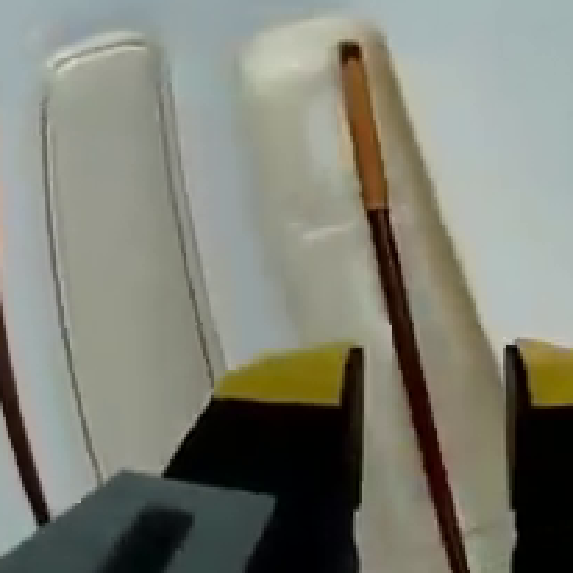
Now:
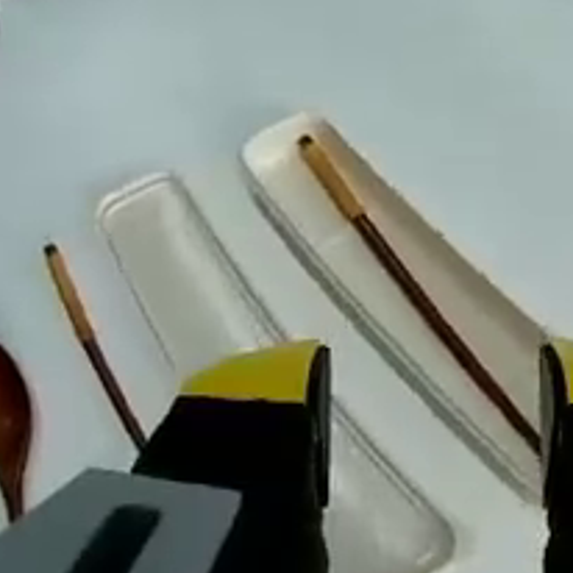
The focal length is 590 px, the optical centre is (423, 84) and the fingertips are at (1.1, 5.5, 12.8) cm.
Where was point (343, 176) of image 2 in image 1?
[378, 123]
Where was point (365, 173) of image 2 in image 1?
[402, 128]
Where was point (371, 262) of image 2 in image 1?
[363, 258]
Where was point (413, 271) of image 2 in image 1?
[407, 281]
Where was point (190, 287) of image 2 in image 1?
[114, 218]
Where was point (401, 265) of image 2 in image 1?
[399, 272]
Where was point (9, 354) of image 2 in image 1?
out of view
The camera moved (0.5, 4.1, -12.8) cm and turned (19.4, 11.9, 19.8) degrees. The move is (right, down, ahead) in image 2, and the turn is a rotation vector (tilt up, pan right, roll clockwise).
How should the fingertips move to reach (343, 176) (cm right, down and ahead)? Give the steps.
Match in image 1: (378, 123)
Lens distortion: small
Corrected for the turn = (378, 123) rotated by (-19.4, -11.9, -19.8) degrees = (298, 377)
Parallax in y = 377 - 176 = 201 px
Pixels from centre = 377 - 84 = 293 px
Depth = (focal length * move down - pixels from centre * move ahead) / parallax = (590 * 4.1 - 293 * (-12.8)) / 201 = (2419 - (-3750.4)) / 201 = 6169.4 / 201 = 30.7 cm
Right of the camera = (x - centre x) * depth / focal length = (343 - 423) * 30.7 / 590 = -4.2 cm
Down from the camera = (y - centre y) * depth / focal length = (176 - 84) * 30.7 / 590 = 4.8 cm
From the fingertips = (right, down, depth) - fingertips = (-4.2, 4.8, 30.7) - (1.1, 5.5, 12.8) = (-5.3, -0.7, 17.9) cm
Between the fingers? no
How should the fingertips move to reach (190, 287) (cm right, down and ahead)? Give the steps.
Match in image 1: (114, 218)
Lens distortion: significant, but it mostly cancels in the depth
Corrected for the turn = (114, 218) rotated by (-19.4, -11.9, -19.8) degrees = (-18, 666)
Parallax in y = 666 - 287 = 379 px
Pixels from centre = 666 - 84 = 582 px
Depth = (focal length * move down - pixels from centre * move ahead) / parallax = (590 * 4.1 - 582 * (-12.8)) / 379 = (2419 - (-7449.6)) / 379 = 9868.6 / 379 = 26.0 cm
Right of the camera: about -11.4 cm
Down from the camera: about 10.0 cm
From the fingertips = (right, down, depth) - fingertips = (-11.4, 10.0, 26.0) - (1.1, 5.5, 12.8) = (-12.5, 4.5, 13.2) cm
Between the fingers? no
